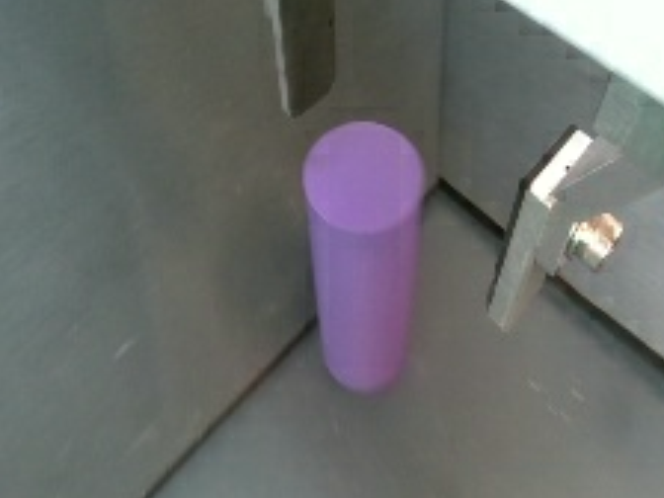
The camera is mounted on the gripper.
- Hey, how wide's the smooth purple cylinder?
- 0.05 m
